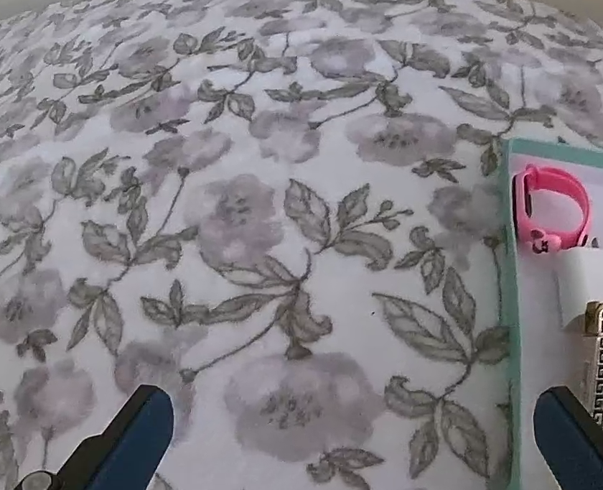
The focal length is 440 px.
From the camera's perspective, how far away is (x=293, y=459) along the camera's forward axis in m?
0.198

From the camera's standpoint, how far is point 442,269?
24.5 centimetres

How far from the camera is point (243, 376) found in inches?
8.83

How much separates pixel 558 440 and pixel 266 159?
26.1 centimetres

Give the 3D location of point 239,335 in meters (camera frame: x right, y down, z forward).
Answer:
(-0.035, 0.049, 0.237)

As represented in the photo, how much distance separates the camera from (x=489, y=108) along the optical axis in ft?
1.030

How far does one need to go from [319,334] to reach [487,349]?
0.091 metres

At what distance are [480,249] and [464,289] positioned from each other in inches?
1.18

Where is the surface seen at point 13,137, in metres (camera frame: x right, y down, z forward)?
(-0.302, -0.113, 0.378)

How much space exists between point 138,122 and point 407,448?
31.5 cm

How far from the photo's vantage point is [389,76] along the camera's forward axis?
1.141ft

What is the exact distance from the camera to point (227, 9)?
45.0 centimetres

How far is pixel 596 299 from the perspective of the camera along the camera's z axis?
0.624ft

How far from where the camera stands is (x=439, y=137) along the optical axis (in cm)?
30.1

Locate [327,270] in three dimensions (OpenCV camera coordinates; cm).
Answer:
(1.5, 1.5, 25.4)

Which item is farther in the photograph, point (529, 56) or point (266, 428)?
point (529, 56)

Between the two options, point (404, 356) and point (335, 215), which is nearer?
point (404, 356)

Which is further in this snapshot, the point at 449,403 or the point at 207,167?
the point at 207,167

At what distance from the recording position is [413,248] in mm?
255

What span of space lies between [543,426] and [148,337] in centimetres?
21.2

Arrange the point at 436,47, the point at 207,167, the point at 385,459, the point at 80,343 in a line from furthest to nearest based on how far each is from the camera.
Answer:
the point at 436,47, the point at 207,167, the point at 80,343, the point at 385,459

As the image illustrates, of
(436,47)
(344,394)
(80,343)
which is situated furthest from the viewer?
(436,47)

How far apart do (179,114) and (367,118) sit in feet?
0.508
